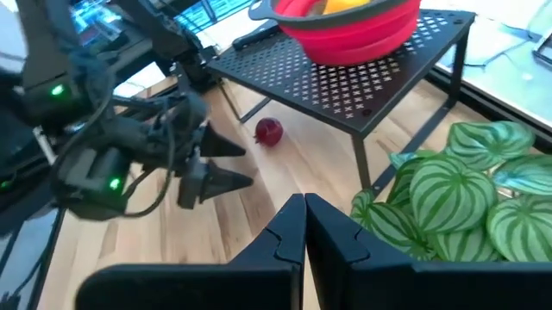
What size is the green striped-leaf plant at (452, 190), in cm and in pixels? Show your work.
True size ≈ 5.5 cm
Edge pixels: (445, 155), (460, 230)
Apparent size = √((460 - 445)² + (230 - 155)²) = 76 px
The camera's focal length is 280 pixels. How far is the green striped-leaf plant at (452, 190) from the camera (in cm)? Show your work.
Distance from the camera = focal length × true size / apparent size = 280 × 5.5 / 76 = 20.3 cm
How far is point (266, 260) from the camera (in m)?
0.06
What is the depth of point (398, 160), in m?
0.28
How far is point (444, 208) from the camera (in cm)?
20.6
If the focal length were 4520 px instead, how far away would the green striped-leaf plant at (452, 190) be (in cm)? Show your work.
Distance from the camera = focal length × true size / apparent size = 4520 × 5.5 / 76 = 327.1 cm
